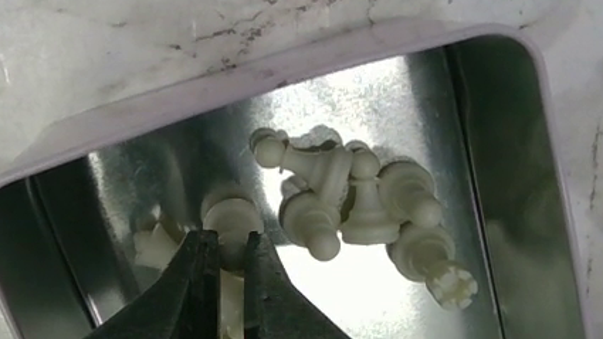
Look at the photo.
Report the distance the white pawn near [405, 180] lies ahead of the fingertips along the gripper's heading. 2 cm
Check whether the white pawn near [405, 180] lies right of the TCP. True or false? True
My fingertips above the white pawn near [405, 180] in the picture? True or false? False
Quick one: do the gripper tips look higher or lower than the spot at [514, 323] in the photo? Higher
